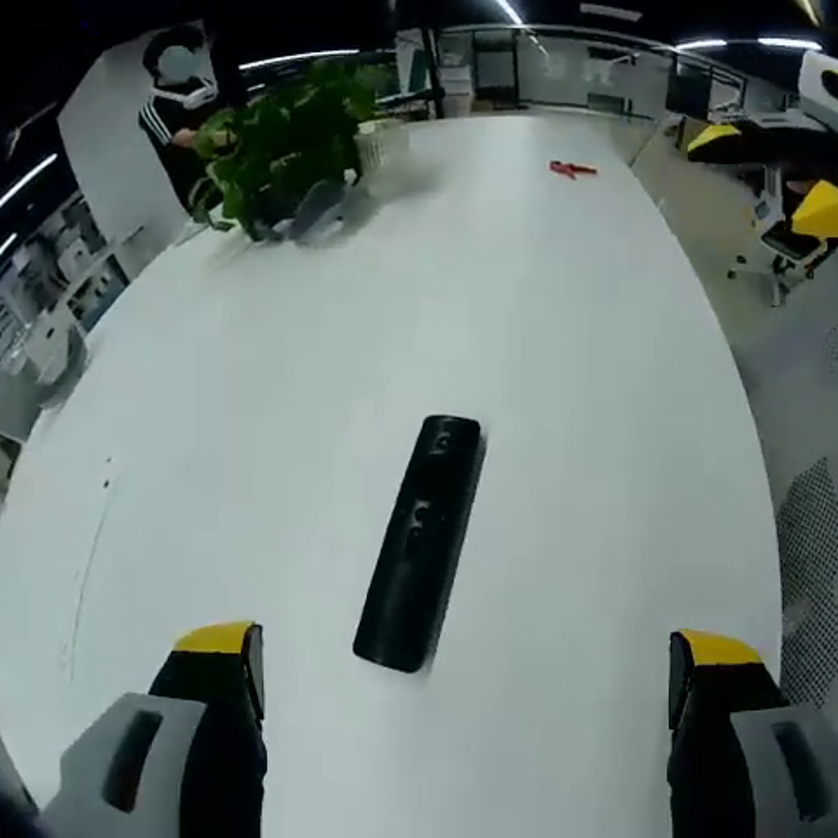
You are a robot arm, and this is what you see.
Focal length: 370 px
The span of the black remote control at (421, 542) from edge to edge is 0.04 m.
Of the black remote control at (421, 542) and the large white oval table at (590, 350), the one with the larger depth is the large white oval table.
